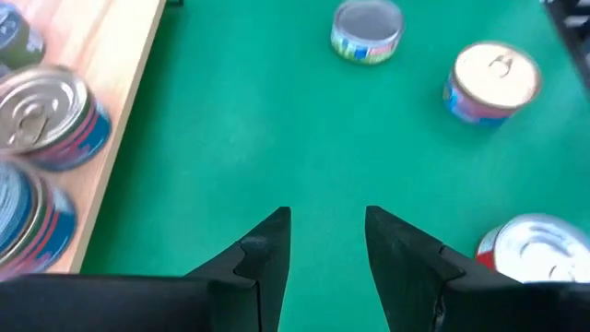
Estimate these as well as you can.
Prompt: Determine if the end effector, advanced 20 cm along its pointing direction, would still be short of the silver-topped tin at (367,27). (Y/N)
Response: Y

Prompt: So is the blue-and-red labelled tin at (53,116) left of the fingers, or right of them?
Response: left

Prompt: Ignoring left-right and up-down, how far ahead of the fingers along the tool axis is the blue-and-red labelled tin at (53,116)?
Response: 13.1 cm

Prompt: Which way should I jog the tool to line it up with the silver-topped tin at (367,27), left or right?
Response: right

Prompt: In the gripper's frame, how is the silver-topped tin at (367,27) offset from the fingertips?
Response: right by 7.1 cm, up by 9.2 cm and forward by 28.8 cm

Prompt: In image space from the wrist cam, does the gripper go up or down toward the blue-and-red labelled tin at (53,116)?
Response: up

